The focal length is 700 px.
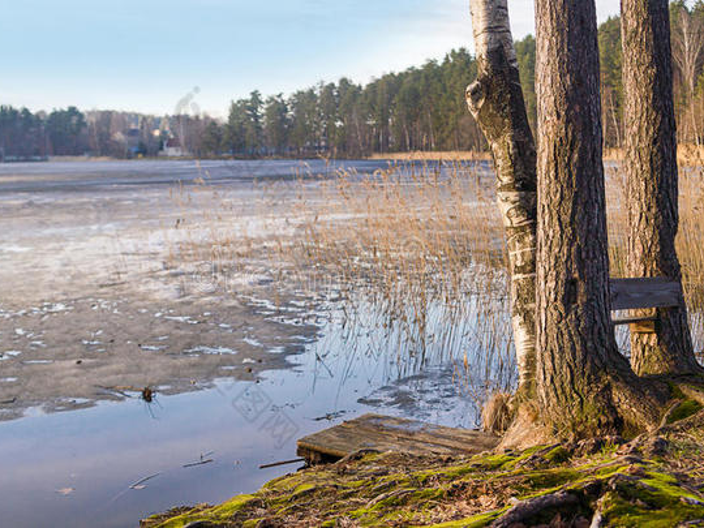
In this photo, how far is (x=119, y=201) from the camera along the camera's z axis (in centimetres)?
2382

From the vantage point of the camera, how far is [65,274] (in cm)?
1116

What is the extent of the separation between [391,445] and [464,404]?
1450 millimetres

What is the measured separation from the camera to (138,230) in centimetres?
1629

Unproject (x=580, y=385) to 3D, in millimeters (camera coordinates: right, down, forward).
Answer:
(1217, 645, 3739)

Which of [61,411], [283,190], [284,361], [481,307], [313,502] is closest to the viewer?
[313,502]

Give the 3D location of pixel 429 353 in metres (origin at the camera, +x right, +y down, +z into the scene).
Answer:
(0.79, 0.91, 7.13)

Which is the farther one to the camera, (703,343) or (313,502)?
(703,343)

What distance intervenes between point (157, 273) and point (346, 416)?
21.6 feet

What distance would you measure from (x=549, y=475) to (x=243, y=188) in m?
26.4

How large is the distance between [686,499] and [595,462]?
61 centimetres

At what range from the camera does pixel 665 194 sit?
4.57 metres

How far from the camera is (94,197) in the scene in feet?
84.6

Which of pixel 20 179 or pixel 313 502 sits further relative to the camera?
pixel 20 179

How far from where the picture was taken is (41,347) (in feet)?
23.8

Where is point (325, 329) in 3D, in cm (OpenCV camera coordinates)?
(-31, 74, 801)

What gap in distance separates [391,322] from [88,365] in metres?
3.32

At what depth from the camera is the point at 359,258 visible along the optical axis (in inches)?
467

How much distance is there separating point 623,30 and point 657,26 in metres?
0.25

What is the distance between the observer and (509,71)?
429 cm

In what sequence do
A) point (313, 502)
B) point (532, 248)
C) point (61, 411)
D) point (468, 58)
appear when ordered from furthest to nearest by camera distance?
point (468, 58), point (61, 411), point (532, 248), point (313, 502)

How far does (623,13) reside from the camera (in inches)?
183

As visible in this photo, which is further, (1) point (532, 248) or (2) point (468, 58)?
(2) point (468, 58)
